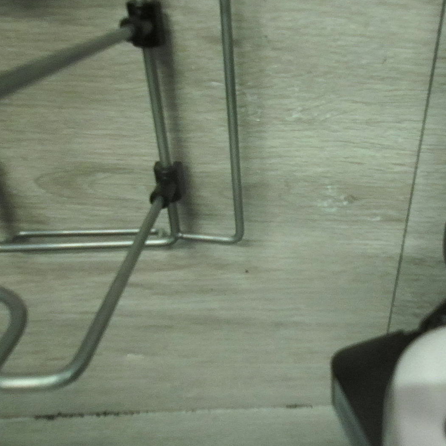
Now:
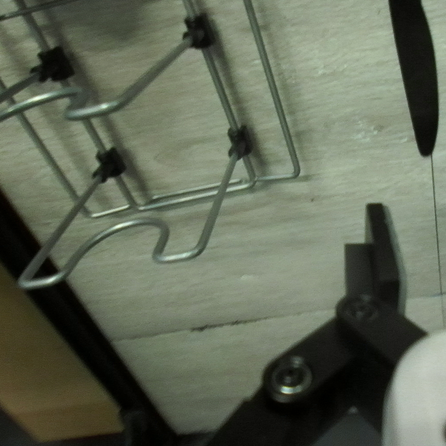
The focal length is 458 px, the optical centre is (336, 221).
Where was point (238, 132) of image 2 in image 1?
[169, 170]
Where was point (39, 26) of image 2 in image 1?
out of view
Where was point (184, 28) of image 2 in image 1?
[124, 14]
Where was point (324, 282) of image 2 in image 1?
[238, 375]
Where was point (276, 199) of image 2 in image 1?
[200, 263]
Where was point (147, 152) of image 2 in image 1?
[25, 169]
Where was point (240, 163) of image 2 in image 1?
[164, 212]
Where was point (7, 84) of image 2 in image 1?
out of view
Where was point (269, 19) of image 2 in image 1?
[244, 33]
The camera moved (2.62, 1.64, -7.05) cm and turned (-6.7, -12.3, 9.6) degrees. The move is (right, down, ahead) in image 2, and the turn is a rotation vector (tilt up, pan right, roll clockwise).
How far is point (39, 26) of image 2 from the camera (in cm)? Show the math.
Same point in image 1: out of view, so can't triangulate
Depth ≈ 26.4 cm
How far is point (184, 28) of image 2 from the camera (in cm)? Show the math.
Same point in image 1: (124, 14)
Lens distortion: small
With the camera's turn undone = (124, 14) rotated by (6.7, 12.3, -9.6) degrees = (192, -4)
Disparity in y = -4 - 28 = -32 px
Pixels from centre = -4 - 221 = -225 px
Depth = (focal length * move down - pixels from centre * move ahead) / disparity = (458 * 1.64 - (-225) * (-7.05)) / (-32) = (751.12 - 1586.25) / (-32) = -835.13 / (-32) = 26.1 cm
